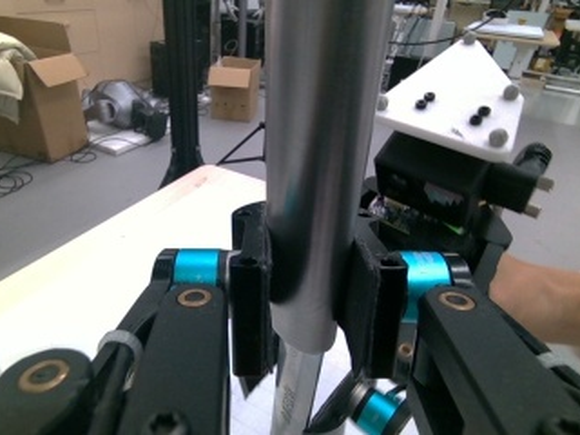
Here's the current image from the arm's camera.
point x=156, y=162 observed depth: 82.8 inches.
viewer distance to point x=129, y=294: 17.7 inches.
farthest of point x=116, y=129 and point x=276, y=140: Point x=116, y=129.
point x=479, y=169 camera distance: 6.0 inches.
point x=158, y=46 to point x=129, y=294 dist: 110.3 inches.
